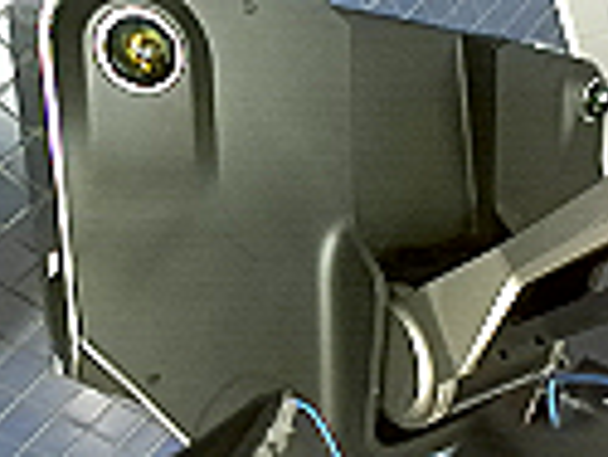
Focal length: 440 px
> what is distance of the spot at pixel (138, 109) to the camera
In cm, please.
30.5
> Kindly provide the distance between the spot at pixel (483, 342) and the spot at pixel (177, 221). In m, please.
0.238
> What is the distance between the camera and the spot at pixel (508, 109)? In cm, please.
47.8
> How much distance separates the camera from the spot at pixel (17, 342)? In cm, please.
57.5
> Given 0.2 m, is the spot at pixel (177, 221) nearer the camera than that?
No
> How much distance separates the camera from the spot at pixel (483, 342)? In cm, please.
30.1
